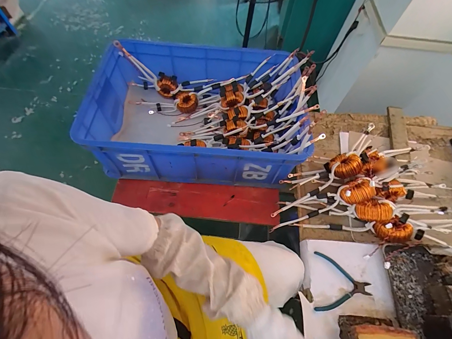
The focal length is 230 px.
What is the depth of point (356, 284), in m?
0.53
